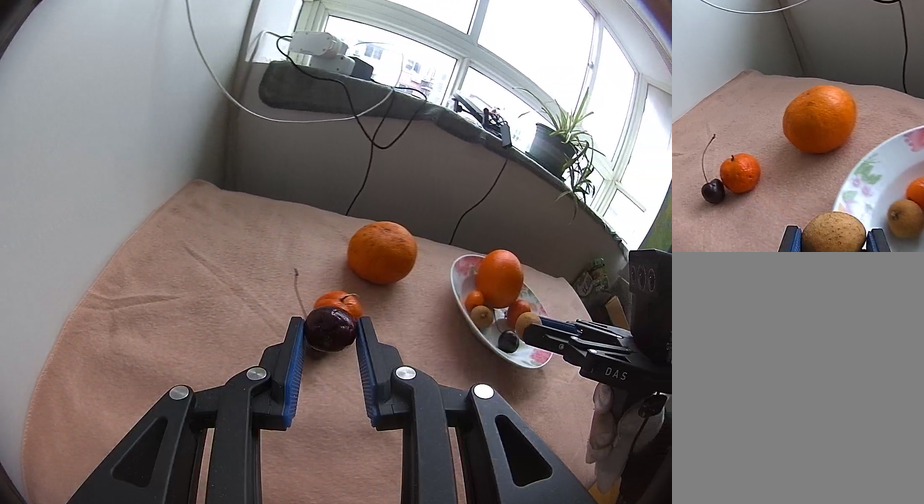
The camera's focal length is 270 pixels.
Measure how far the surface at 813,29 and the small mandarin seen at 740,173 are from each other. I need it in centimetres. Round it. Leave out the unit. 37
the depth at the brown longan seen at 834,240 in centimetres? Round it. Leave out the unit. 11
am i right that the small mandarin seen at 740,173 is further from camera than the surface at 886,145
Return a boolean. True
From the stemmed cherry seen at 712,190, how far is the surface at 746,143 in centimetres? Round it. Leave out the unit. 8
For this photo, is the stemmed cherry seen at 712,190 or the surface at 803,13 closer to the camera? stemmed cherry seen at 712,190
What's the straight distance from the surface at 886,145 over to the brown longan seen at 834,240 in centimetres? Round it. Leave out the unit. 12
